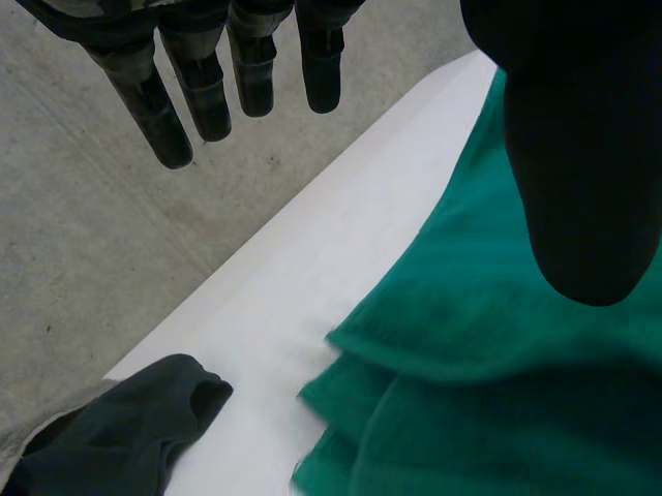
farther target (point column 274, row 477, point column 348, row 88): point column 348, row 88
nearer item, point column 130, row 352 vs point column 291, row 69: point column 130, row 352
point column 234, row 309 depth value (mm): 459
